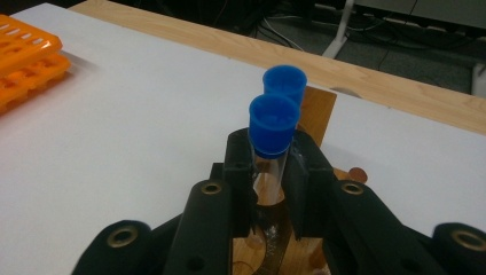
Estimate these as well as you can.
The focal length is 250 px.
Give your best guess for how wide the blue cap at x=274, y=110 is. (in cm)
1.2
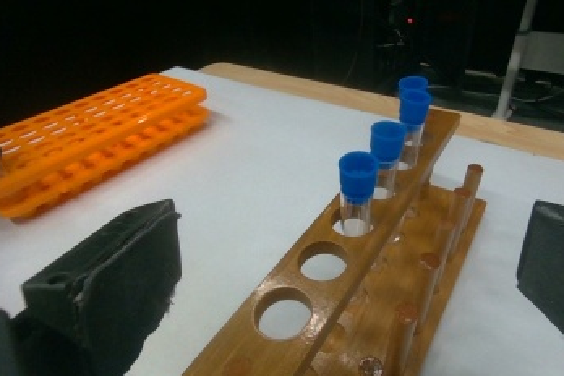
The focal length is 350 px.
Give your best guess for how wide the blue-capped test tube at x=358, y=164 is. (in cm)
1.3
